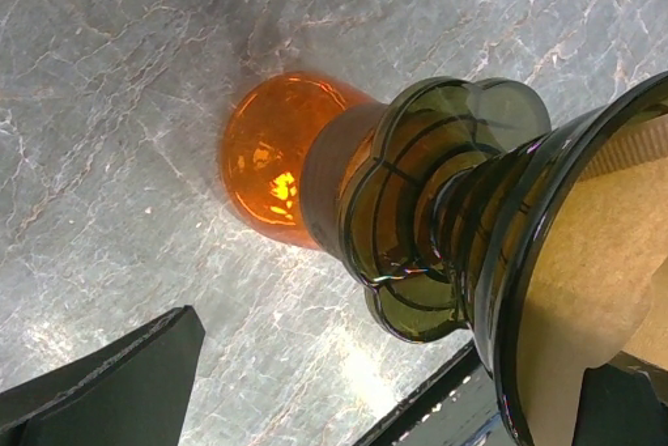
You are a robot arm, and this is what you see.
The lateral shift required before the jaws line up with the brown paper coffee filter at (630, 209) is 5.2 centimetres to the right.
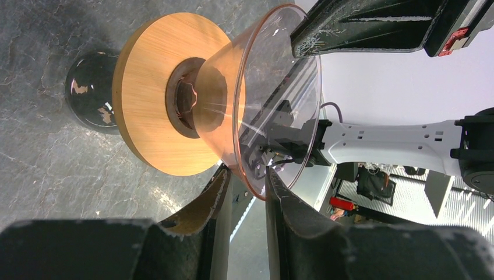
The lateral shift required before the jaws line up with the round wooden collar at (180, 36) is 4.5 centimetres to the left.
